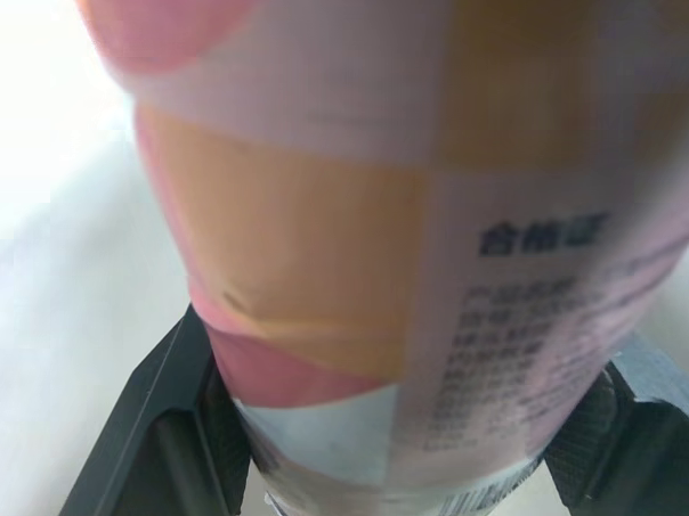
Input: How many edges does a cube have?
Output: A cube has twelve edges.
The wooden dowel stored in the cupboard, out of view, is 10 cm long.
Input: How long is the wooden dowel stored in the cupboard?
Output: The wooden dowel is 10 cm long.
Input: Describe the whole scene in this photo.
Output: A rounded container with a pink, orange and white printed label fills most of the view, with black gripper fingers on either side of it. Dark Chinese text is printed on the right part of the label. The background is a plain, pale surface, and the picture is rather blurry.
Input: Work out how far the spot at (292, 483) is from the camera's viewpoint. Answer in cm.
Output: 6.5cm
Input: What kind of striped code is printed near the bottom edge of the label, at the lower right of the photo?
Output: Barcode
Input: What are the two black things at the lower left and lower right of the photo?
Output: They are the fingers of a gripper.
